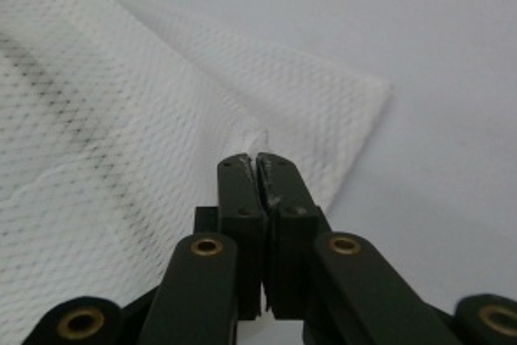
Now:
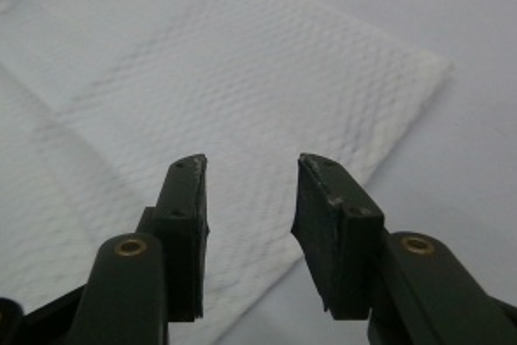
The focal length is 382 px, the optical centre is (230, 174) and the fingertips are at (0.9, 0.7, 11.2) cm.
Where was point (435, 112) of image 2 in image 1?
[385, 126]
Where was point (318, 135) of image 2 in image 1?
[292, 156]
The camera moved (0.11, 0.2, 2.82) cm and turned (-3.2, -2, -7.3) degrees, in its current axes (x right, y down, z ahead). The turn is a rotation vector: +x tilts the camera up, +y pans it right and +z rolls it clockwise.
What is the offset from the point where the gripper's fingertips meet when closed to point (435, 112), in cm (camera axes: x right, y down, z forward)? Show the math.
Match in image 1: (385, 126)
Lens distortion: small
Without the rotation = (385, 126) rotated by (3.2, 2, 7.3) degrees = (408, 125)
Shift in x = 408 - 435 = -27 px
Pixels from centre = 408 - 230 = 178 px
Depth = (focal length × move right - pixels from centre × move ahead) / shift = (382 × 0.11 - 178 × 2.82) / (-27) = (42.02 - 501.96) / (-27) = -459.94 / (-27) = 17.0 cm
Right of the camera = (x - centre x) × depth / focal length = (435 - 230) × 17.0 / 382 = 9.1 cm
Down from the camera = (y - centre y) × depth / focal length = (112 - 174) × 17.0 / 382 = -2.8 cm
Offset = (right, down, depth) - fingertips = (9.1, -2.8, 17.0) - (0.9, 0.7, 11.2) = (8.2, -3.5, 5.8) cm
Between the fingers? no
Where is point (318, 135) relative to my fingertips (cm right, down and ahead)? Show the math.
Match in image 1: (292, 156)
Lens distortion: small, but the point shifts too little to triangulate reliably
Depth ≈ 17.5 cm
Right of the camera = (x - centre x) × depth / focal length = (318 - 230) × 17.5 / 382 = 4.0 cm
Down from the camera = (y - centre y) × depth / focal length = (135 - 174) × 17.5 / 382 = -1.8 cm
Offset = (right, down, depth) - fingertips = (4.0, -1.8, 17.5) - (0.9, 0.7, 11.2) = (3.1, -2.5, 6.3) cm
Between the fingers? no
